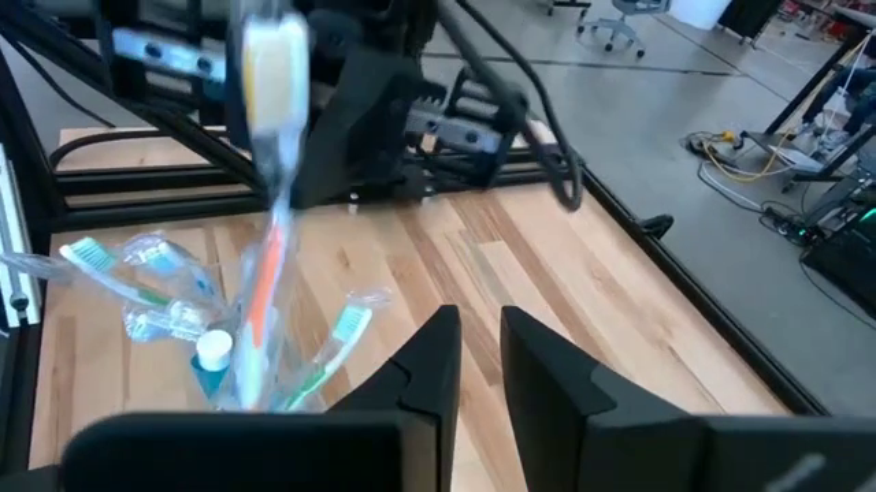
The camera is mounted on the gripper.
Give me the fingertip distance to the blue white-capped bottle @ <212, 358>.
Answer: 0.261 m
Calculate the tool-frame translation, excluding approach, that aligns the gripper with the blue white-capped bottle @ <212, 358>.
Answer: 0.165 m to the left, 0.122 m down
